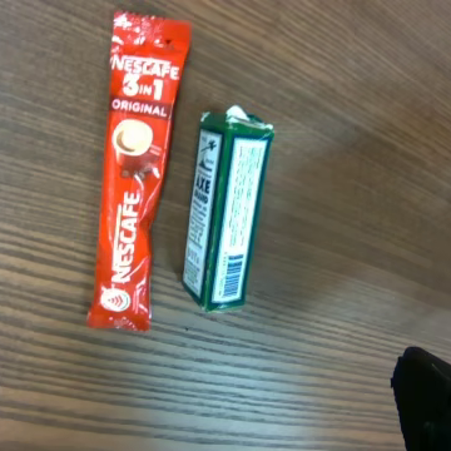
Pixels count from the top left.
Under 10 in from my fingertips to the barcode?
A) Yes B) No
A)
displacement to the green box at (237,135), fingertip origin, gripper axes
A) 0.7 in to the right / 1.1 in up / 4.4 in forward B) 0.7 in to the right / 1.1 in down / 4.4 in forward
A)
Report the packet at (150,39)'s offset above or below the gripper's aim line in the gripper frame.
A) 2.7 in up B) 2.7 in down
A)
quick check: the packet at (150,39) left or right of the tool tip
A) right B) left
B)
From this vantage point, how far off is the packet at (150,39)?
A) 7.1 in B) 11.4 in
A)
